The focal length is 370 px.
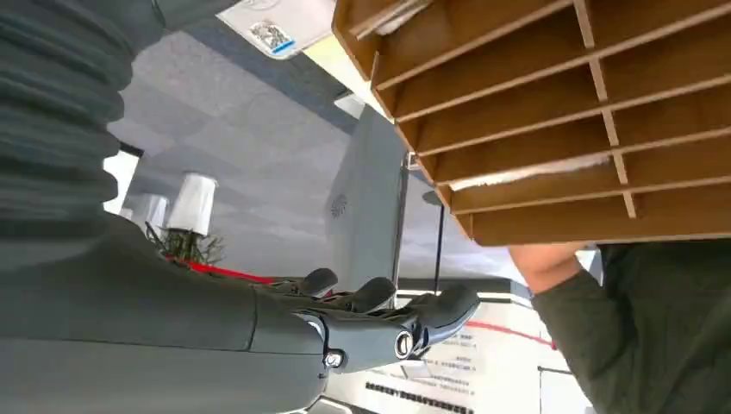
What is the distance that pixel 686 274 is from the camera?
0.60 m

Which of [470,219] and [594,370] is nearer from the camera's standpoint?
[470,219]

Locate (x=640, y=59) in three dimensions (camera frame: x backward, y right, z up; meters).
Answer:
(-0.161, 0.120, 0.066)

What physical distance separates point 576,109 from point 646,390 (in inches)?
25.30

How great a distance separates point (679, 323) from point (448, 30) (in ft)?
2.19

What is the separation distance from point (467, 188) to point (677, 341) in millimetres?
582

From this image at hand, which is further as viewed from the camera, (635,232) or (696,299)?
(696,299)

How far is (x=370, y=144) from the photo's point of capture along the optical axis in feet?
4.73

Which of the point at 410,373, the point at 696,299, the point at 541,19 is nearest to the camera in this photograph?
the point at 541,19

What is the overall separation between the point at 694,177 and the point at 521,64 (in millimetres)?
96

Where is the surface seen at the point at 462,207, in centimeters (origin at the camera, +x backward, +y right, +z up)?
(-24.6, 6.3, 0.1)

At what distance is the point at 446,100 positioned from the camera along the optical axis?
0.630 feet

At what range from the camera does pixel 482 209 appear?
0.24 metres

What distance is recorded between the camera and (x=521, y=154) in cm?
20.9

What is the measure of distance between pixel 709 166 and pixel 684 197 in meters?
0.03

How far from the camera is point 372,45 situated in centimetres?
20.0

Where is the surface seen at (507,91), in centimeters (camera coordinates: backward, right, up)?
(-20.0, 7.6, 6.3)

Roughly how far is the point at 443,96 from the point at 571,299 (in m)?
0.58

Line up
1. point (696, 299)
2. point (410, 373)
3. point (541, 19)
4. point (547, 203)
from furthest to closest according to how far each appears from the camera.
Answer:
point (410, 373), point (696, 299), point (547, 203), point (541, 19)

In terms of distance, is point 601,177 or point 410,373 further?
point 410,373

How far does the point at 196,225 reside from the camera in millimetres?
2673

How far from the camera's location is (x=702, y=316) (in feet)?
1.86

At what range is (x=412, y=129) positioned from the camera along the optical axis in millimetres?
225
